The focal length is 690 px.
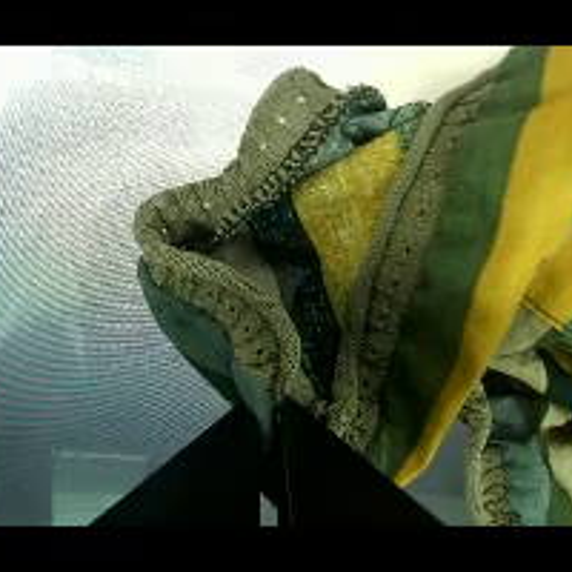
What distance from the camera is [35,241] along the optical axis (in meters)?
0.201

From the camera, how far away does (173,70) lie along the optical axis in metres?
0.189

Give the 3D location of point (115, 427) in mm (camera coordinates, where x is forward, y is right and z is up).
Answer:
(236, -59, -49)

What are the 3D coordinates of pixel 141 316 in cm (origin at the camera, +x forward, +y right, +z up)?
(21.8, -4.6, -1.0)

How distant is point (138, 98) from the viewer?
19.0cm

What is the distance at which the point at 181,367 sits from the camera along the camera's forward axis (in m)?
0.228

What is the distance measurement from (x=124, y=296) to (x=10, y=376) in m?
0.046

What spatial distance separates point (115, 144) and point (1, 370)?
0.081m

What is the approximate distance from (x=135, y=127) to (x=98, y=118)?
10 millimetres

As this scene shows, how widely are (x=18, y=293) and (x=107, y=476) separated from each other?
0.076m

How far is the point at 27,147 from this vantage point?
188 mm

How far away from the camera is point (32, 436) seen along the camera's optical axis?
22.5 centimetres

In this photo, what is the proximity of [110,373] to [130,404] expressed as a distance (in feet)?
0.042

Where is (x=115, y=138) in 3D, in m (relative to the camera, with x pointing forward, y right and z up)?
(0.194, -0.048, 0.042)

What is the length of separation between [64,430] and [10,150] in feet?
0.312

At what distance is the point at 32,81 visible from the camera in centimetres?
18.0

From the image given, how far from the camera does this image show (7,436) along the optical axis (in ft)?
0.731

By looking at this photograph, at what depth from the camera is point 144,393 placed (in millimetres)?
229
